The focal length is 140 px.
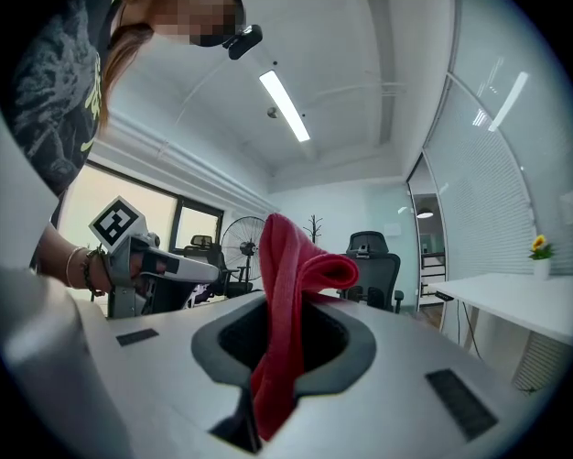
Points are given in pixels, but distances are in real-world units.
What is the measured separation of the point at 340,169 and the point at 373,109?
4.536 feet

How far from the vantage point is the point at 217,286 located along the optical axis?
73.66 inches

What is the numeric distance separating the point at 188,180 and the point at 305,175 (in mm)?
2506

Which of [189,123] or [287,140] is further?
[287,140]

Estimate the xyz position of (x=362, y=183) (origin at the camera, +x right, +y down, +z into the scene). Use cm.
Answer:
(152.2, -91.6, 248.9)

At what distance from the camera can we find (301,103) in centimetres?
185.2

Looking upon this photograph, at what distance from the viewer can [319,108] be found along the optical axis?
1.975 metres

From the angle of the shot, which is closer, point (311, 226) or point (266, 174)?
point (311, 226)

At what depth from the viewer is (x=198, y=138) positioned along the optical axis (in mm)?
1894

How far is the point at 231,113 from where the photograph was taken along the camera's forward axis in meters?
2.020

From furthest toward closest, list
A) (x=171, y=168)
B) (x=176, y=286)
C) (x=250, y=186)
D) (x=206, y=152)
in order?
(x=250, y=186), (x=206, y=152), (x=171, y=168), (x=176, y=286)

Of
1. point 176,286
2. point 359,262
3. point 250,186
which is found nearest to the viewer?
point 176,286

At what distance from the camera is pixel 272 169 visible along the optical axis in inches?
144.37

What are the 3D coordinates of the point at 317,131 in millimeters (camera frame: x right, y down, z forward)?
(653, -2085, 2519)

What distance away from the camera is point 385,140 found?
2.413m

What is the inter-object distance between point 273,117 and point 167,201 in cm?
211.3

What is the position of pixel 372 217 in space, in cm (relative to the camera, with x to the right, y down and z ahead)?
(158.5, -21.1, 227.8)

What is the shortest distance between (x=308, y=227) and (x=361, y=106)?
2.604m

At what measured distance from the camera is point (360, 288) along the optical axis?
3.437 ft

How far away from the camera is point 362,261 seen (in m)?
0.991

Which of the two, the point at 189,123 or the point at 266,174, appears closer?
the point at 189,123

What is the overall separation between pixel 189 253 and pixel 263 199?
1.668 metres

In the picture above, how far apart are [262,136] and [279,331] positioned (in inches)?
130.72
